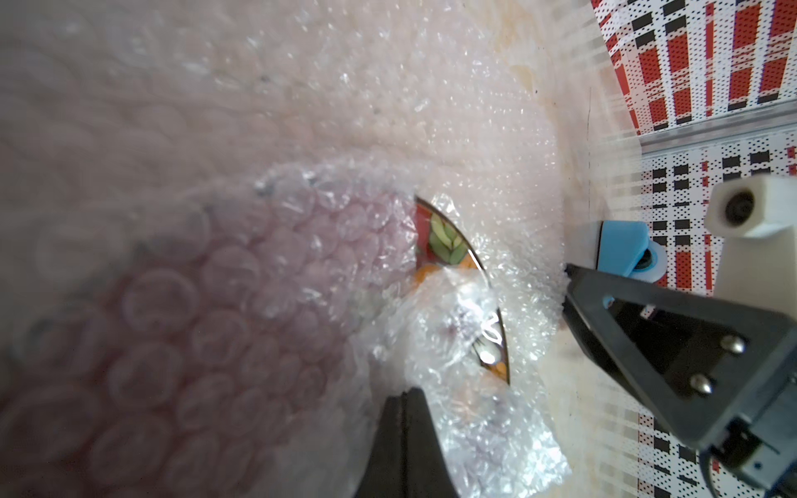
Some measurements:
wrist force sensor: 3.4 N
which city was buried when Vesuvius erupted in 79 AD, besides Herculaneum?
Pompeii was buried by the eruption.

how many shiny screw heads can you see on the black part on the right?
There are two.

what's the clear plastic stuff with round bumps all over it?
bubble wrap

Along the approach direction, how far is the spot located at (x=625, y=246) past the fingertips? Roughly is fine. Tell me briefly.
About 22 centimetres along the axis.

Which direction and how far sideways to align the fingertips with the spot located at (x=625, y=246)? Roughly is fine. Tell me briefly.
25 centimetres to the right, more or less.

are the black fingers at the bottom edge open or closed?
closed, or very nearly

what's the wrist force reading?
3.4 N

